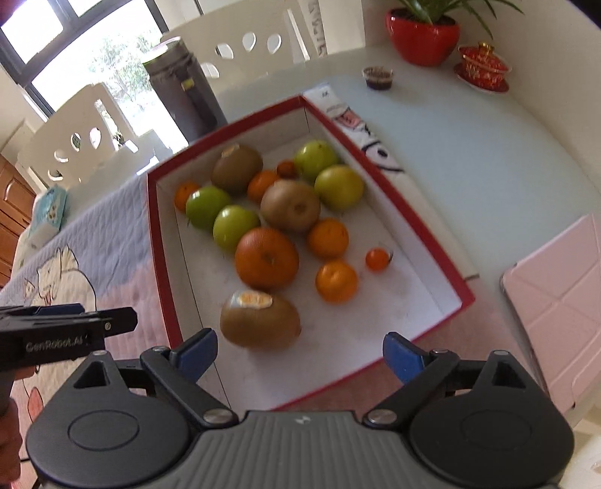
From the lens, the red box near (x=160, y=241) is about 261 millimeters away.
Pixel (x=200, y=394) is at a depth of 63 millimeters.
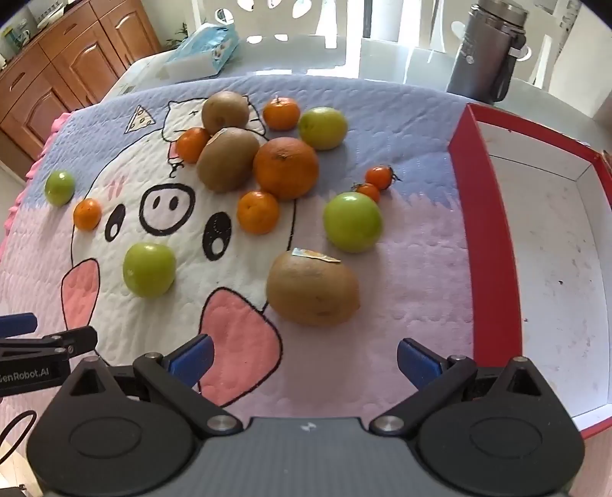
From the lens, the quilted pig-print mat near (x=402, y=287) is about 222 millimeters away.
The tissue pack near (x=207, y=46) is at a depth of 335 millimeters.
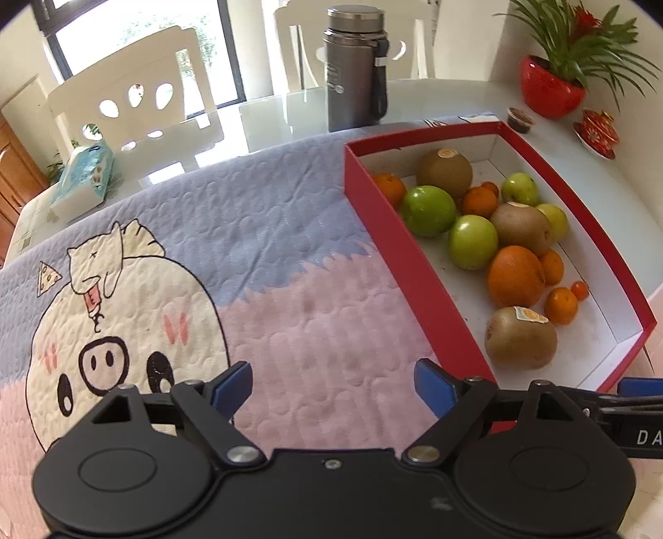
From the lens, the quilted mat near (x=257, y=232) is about 300 millimeters away.
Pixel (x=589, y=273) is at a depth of 258 millimeters.
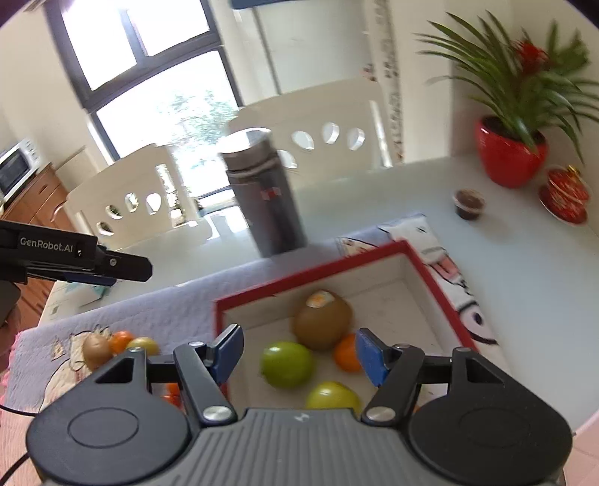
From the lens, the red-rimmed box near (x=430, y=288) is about 253 millimeters away.
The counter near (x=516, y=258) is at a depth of 323 millimeters.
